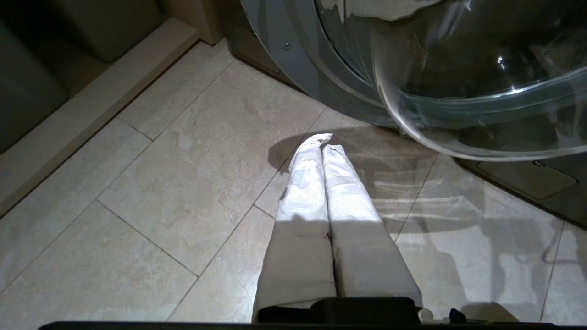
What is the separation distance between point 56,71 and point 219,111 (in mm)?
504

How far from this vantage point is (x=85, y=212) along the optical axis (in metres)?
0.74

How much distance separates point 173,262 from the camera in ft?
2.27

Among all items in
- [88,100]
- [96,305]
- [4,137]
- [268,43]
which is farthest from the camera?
[88,100]

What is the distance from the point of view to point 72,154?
801 millimetres

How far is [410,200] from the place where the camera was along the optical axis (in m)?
0.77

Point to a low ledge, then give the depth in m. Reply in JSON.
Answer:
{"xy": [92, 109], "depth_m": 0.820}

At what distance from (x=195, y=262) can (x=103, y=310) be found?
0.21 meters

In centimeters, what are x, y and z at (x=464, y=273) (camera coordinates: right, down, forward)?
(40.4, 24.2, 69.7)

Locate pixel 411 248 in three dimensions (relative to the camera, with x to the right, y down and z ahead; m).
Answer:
(0.285, 0.189, 0.720)

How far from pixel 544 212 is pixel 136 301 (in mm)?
1019

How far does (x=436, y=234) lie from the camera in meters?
0.73

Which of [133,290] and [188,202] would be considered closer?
[133,290]

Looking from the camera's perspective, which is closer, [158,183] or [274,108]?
[158,183]

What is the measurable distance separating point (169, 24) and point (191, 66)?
15.7 cm

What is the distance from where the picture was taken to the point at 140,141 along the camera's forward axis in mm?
828

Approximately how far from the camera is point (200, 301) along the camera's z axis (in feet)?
2.16

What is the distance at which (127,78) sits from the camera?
0.87 metres
